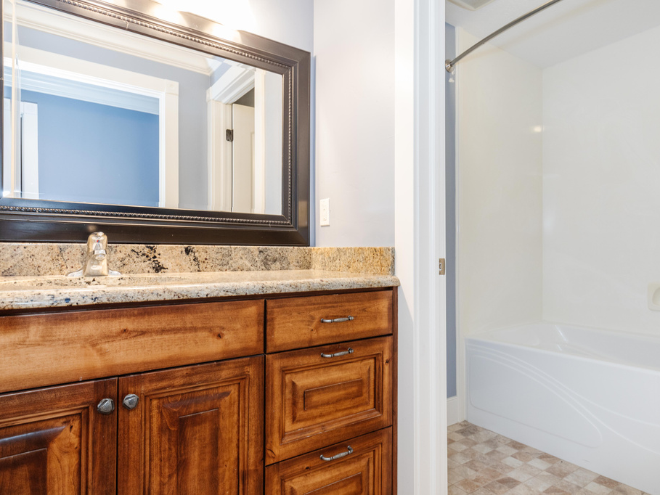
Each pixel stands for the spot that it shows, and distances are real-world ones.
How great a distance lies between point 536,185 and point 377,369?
2260mm

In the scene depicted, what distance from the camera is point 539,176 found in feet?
9.36

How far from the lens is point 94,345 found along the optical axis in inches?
31.7

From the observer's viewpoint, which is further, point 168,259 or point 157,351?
point 168,259

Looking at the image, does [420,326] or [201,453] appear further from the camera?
[420,326]

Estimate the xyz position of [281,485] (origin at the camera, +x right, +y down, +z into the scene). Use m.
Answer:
(-0.13, 0.62, 1.02)

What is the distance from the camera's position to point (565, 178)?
275cm

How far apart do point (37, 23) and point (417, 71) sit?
1195 mm

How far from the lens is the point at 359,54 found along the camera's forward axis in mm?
1510

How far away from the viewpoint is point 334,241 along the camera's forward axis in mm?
1622

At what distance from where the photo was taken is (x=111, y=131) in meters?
1.34

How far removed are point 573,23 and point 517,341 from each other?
1959 mm

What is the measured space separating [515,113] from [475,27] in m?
0.65

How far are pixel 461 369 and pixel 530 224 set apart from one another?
1199mm

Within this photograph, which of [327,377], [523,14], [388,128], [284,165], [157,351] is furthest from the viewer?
[523,14]

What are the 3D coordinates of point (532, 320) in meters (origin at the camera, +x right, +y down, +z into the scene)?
(1.45, 0.52, 2.76)

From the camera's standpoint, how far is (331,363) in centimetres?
113

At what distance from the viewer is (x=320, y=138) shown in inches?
67.7

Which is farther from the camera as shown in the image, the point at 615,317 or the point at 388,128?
the point at 615,317

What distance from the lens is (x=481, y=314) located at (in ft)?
7.92

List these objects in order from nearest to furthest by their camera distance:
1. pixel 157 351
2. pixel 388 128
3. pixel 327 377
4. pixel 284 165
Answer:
1. pixel 157 351
2. pixel 327 377
3. pixel 388 128
4. pixel 284 165

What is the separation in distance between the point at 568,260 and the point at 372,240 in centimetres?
202

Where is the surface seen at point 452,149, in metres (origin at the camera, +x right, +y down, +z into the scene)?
(0.73, -0.58, 2.30)
